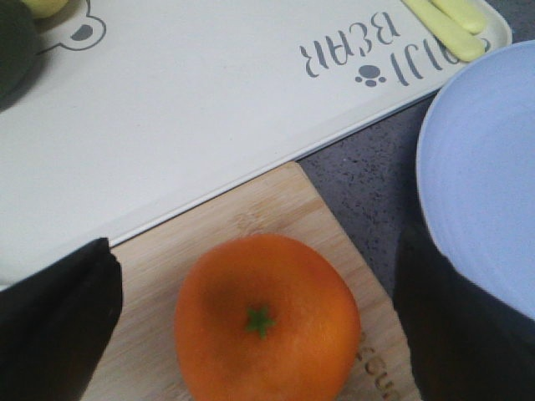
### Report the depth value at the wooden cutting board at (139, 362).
0.191 meters

